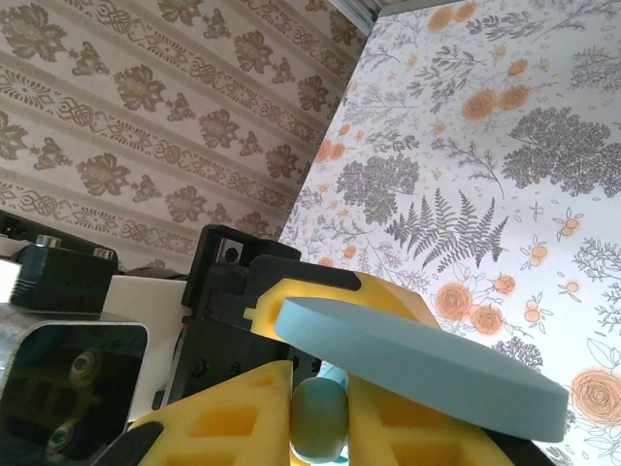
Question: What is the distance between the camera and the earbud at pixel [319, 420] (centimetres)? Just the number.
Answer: 8.3

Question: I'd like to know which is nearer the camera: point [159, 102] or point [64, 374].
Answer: point [64, 374]

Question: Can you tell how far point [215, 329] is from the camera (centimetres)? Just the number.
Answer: 13.9

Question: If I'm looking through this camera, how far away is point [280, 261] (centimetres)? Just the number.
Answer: 12.3

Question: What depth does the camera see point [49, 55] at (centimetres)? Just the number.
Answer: 49.6

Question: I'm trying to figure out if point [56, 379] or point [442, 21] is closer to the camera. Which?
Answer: point [56, 379]

